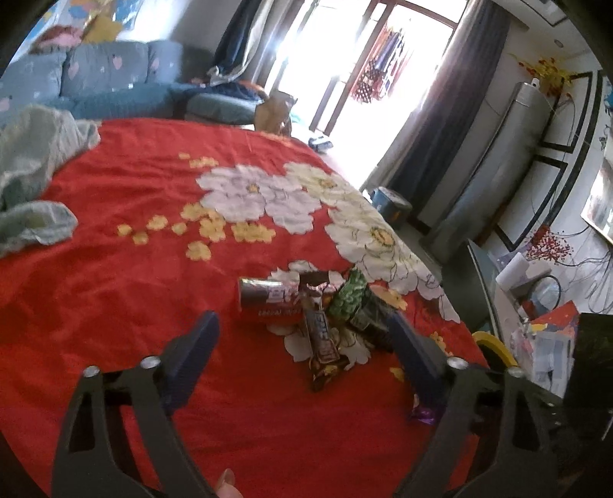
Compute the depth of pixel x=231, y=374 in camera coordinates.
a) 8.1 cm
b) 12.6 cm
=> b) 12.6 cm
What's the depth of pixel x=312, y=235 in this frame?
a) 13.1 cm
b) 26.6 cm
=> b) 26.6 cm
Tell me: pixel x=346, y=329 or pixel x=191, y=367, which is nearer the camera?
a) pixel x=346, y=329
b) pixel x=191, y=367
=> b) pixel x=191, y=367
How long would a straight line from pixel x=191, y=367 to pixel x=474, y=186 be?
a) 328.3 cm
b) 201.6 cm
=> b) 201.6 cm
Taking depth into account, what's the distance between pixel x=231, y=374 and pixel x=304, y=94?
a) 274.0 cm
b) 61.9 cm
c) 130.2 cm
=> a) 274.0 cm
